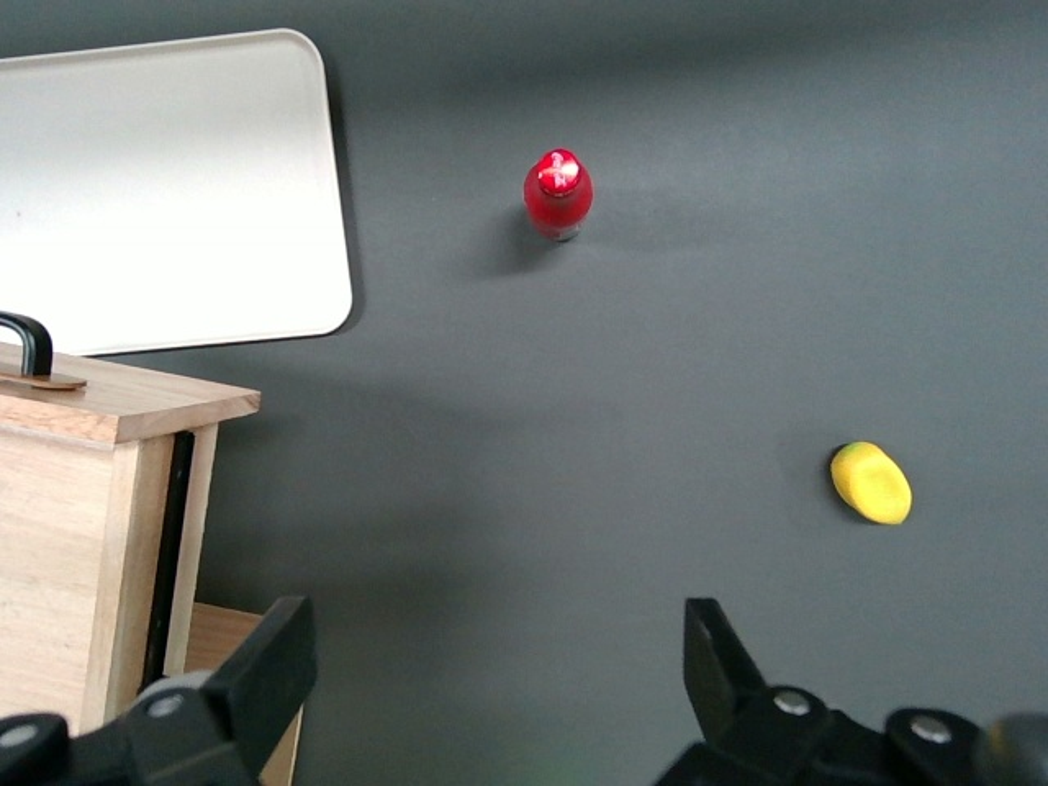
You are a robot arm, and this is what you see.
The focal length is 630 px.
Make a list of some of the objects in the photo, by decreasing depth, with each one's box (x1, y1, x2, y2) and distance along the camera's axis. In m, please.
- white tray: [0, 29, 352, 354], 0.580 m
- yellow lemon: [830, 442, 912, 524], 0.559 m
- red bottle: [524, 149, 594, 241], 0.416 m
- wooden box: [0, 355, 260, 734], 0.327 m

